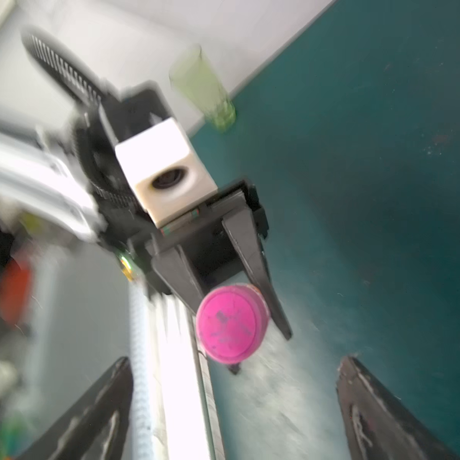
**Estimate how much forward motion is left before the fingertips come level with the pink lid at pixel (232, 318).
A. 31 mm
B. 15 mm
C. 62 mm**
A.

